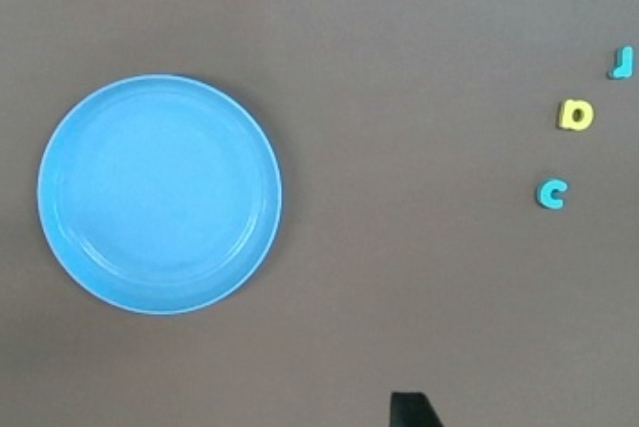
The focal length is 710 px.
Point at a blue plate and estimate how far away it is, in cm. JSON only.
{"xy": [158, 169], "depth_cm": 58.7}
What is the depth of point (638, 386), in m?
0.617
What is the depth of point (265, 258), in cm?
60.1
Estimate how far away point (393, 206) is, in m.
0.595
